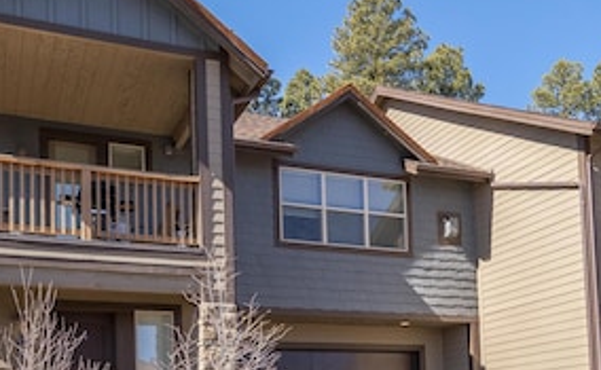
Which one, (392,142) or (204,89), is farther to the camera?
(392,142)

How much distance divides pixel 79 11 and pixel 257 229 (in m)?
5.01

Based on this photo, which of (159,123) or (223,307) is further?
(159,123)

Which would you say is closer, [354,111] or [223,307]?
[223,307]

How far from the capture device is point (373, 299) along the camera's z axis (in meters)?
16.5

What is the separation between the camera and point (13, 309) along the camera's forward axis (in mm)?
12997

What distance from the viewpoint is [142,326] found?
1389 cm

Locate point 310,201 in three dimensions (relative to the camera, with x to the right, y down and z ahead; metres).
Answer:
(0.17, 0.30, 16.52)

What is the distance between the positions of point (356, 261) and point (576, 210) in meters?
3.81

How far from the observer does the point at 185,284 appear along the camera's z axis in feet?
40.8

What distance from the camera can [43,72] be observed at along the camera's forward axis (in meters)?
13.4

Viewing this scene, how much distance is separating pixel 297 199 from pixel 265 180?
71cm

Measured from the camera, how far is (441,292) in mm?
17213

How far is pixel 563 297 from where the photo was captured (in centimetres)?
1576

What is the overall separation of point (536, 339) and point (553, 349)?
44 cm

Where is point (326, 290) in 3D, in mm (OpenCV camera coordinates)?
(455, 1823, 16111)

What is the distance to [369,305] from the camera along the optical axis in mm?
16408

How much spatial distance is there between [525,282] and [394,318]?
2393 millimetres

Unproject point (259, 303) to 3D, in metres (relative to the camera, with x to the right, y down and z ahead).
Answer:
(-0.68, 1.97, 15.51)

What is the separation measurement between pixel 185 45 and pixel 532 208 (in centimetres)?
712

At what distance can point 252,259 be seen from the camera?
15.6 meters
